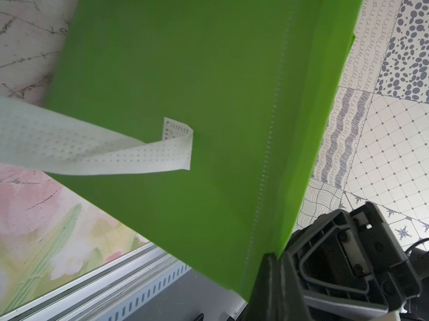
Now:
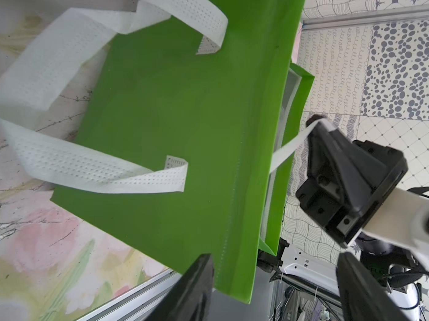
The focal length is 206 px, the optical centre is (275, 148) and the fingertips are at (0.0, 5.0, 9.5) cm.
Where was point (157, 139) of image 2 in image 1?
[152, 91]
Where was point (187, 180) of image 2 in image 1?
[193, 153]
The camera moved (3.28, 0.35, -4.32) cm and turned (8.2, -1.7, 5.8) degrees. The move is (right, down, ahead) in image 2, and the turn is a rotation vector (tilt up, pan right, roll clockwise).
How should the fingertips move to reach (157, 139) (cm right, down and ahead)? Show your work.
In image 1: (152, 91)
Lens distortion: small
Corrected for the turn = (152, 91) rotated by (-8.2, 1.7, -5.8) degrees = (160, 134)
Disparity in y = 134 − 139 = -5 px, too small to triangulate
Estimated depth ≈ 19.2 cm
Right of the camera = (x − centre x) × depth ÷ focal length = (157 − 275) × 19.2 ÷ 206 = -11.0 cm
Down from the camera = (y − centre y) × depth ÷ focal length = (139 − 148) × 19.2 ÷ 206 = -0.8 cm
From the fingertips = (right, down, depth) − fingertips = (-11.0, -0.8, 19.2) − (0.0, 5.0, 9.5) = (-11.0, -5.8, 9.7) cm
Between the fingers? no
